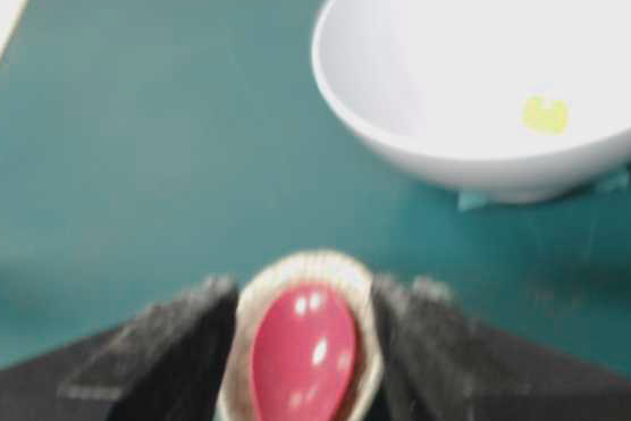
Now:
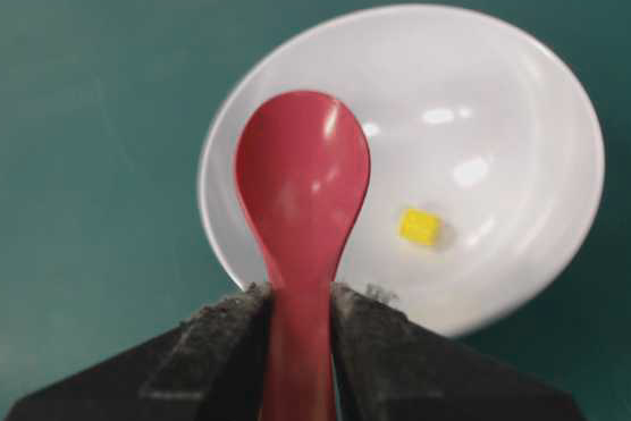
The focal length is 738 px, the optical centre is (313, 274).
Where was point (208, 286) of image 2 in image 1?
[321, 194]
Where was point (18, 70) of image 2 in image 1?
[169, 34]
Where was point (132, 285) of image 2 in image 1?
[246, 194]
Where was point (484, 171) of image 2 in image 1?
[622, 64]
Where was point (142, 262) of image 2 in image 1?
[259, 176]
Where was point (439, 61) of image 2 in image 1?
out of view
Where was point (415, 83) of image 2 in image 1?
out of view
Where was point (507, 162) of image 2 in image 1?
out of view
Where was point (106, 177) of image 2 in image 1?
[234, 109]
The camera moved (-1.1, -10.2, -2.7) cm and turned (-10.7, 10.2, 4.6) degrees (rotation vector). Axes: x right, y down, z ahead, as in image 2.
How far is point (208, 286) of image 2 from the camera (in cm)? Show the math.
In image 1: (321, 194)
Lens distortion: small
With the camera's turn undone = (321, 194) rotated by (10.7, -10.2, -4.6) degrees = (173, 52)
Shift in y = 52 - 286 = -234 px
Pixels from centre = 52 - 274 = -222 px
Depth = (focal length * move down - pixels from centre * move ahead) / shift = (738 * (-10.2) - (-222) * (-2.7)) / (-234) = (-7527.6 - 599.4) / (-234) = -8127 / (-234) = 34.7 cm
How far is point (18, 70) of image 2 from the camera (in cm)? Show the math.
In image 1: (169, 34)
Lens distortion: small
With the camera's turn undone = (169, 34) rotated by (10.7, -10.2, -4.6) degrees = (-22, -130)
Shift in y = -130 - 70 = -200 px
Pixels from centre = -130 - 274 = -404 px
Depth = (focal length * move down - pixels from centre * move ahead) / shift = (738 * (-10.2) - (-404) * (-2.7)) / (-200) = (-7527.6 - 1090.8) / (-200) = -8618.4 / (-200) = 43.1 cm
